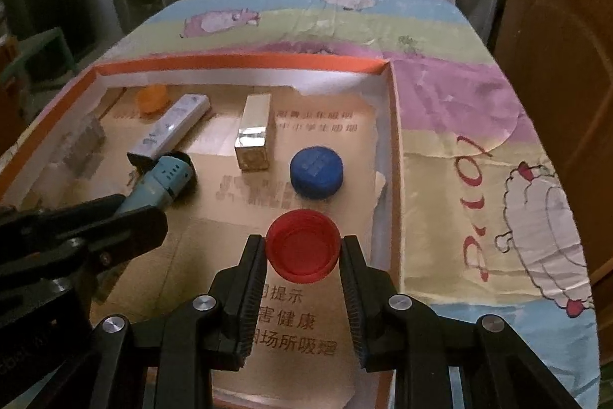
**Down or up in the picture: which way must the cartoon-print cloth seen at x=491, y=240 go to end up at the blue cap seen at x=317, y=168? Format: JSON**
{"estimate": "up"}

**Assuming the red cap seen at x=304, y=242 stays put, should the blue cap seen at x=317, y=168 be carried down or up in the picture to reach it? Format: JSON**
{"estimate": "down"}

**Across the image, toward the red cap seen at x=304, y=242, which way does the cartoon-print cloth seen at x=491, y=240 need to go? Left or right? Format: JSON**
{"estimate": "left"}

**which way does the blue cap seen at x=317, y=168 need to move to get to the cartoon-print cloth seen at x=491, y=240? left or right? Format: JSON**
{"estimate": "right"}

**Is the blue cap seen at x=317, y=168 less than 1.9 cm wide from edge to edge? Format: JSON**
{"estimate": false}

